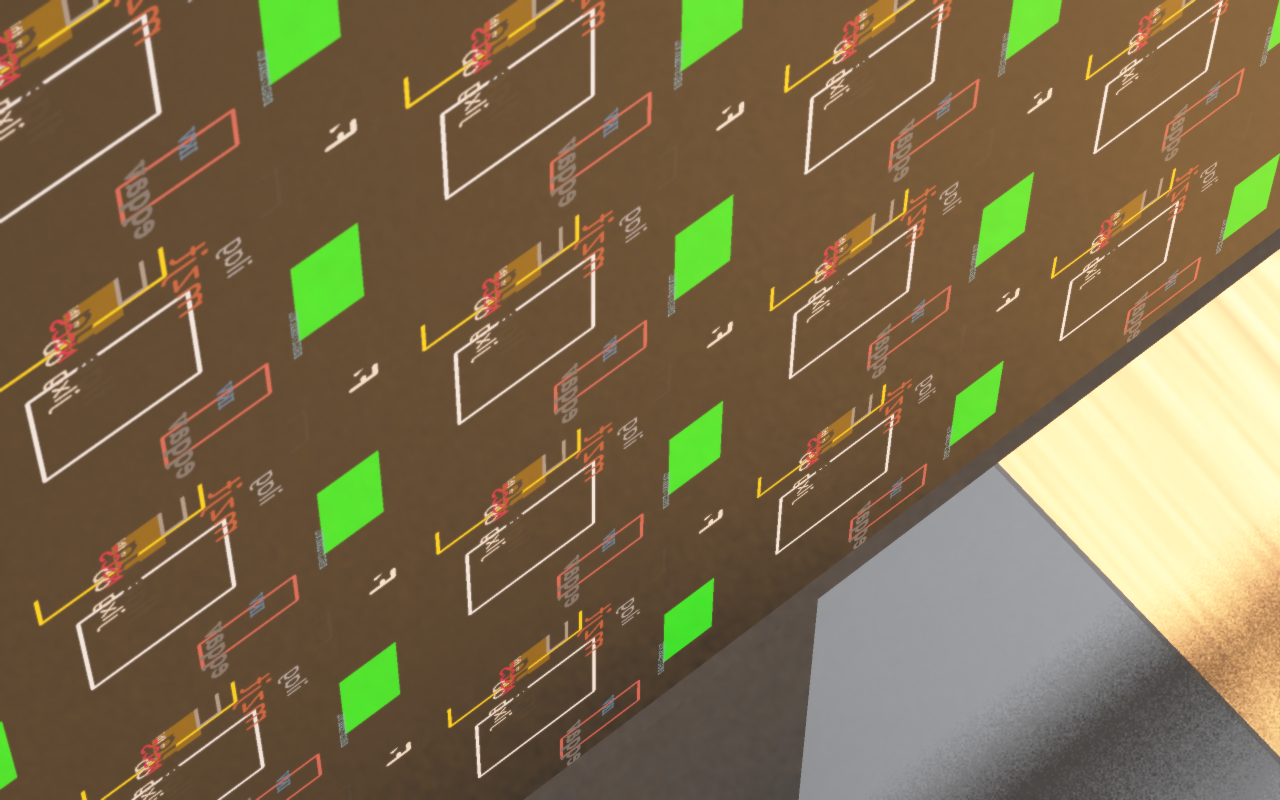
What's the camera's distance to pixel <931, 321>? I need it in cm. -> Around 74.9 centimetres.
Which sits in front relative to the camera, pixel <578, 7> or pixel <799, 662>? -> Pixel <578, 7> is closer.
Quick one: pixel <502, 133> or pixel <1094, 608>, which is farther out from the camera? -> I think pixel <1094, 608>.
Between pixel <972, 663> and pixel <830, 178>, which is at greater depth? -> Pixel <972, 663> is more distant.
